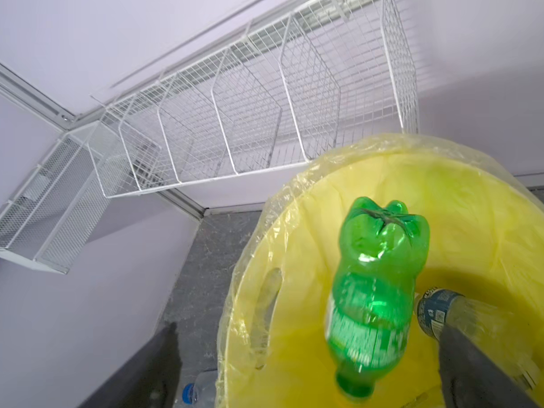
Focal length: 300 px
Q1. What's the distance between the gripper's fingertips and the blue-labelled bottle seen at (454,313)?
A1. 327 millimetres

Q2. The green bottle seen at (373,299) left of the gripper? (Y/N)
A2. N

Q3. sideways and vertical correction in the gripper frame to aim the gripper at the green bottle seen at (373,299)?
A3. right by 44 millimetres / down by 70 millimetres

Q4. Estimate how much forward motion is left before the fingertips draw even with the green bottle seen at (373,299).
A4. 77 millimetres

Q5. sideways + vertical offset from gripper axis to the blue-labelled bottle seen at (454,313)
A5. right by 174 millimetres / down by 209 millimetres

